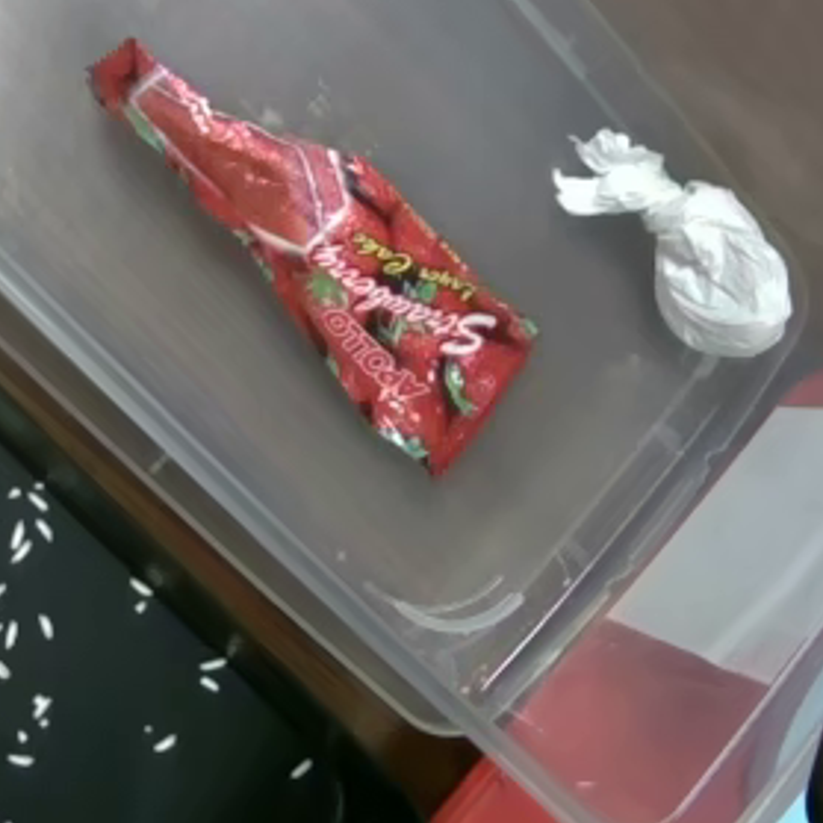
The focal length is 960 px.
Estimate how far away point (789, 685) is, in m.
0.196
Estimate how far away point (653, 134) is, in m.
0.292
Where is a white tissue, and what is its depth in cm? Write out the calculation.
Location: (724, 299)
Edge pixels: (593, 138), (775, 344)
Apparent span = √((775 − 593)² + (344 − 138)²) = 275 px
True span ≈ 7.9 cm
Distance from the camera = focal length × true span / apparent span = 960 × 7.9 / 275 = 27.6 cm
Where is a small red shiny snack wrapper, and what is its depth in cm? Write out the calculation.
Location: (423, 337)
Edge pixels: (121, 44), (488, 411)
Apparent span = √((488 − 121)² + (411 − 44)²) = 519 px
True span ≈ 13.5 cm
Distance from the camera = focal length × true span / apparent span = 960 × 13.5 / 519 = 25.0 cm
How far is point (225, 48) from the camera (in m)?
0.259
